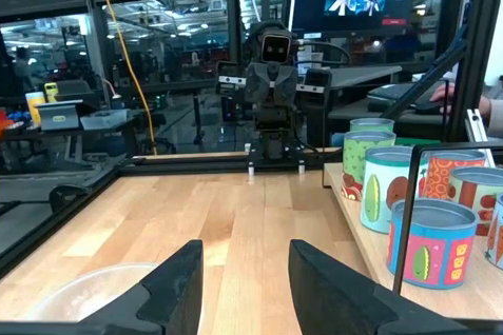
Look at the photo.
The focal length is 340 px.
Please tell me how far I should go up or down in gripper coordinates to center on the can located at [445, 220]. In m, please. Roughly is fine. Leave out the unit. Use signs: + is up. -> -0.06
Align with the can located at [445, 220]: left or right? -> right
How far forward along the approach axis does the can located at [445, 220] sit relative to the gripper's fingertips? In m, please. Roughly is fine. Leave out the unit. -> 0.16
